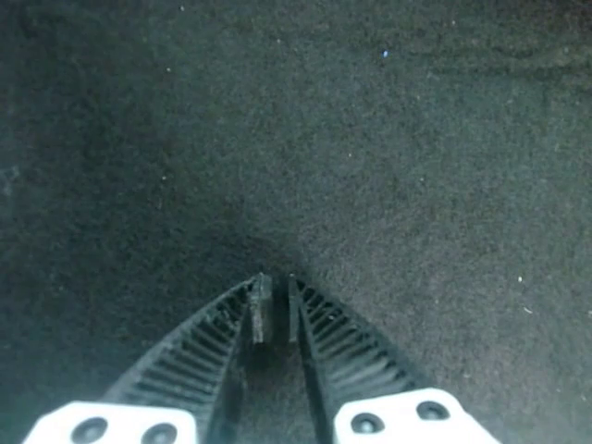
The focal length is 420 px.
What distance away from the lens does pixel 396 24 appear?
0.441 feet

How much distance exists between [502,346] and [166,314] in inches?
3.97

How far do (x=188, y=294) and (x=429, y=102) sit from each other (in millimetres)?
95

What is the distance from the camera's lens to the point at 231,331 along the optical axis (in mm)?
100

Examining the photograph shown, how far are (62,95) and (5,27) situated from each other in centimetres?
2.9

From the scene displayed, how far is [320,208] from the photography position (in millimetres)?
127

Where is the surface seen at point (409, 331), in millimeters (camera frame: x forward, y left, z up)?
(126, -31, -33)

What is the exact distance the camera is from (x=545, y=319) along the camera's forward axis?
0.13 m

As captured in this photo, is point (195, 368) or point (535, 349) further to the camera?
point (535, 349)

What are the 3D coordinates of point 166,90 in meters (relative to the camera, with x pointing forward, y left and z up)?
(0.129, 0.043, 0.041)

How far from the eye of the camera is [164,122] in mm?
128

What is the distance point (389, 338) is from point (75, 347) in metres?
0.09

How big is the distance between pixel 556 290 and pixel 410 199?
0.05 m

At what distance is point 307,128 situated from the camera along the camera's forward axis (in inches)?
5.10

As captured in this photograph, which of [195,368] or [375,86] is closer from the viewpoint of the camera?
[195,368]

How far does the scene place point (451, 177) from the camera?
0.427 ft

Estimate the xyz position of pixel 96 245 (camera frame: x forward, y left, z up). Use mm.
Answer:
(121, 61, -7)

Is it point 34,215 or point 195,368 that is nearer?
point 195,368

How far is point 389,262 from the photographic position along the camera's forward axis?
12.7cm

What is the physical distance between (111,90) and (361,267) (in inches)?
3.65

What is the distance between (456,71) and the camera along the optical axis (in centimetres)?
13.4
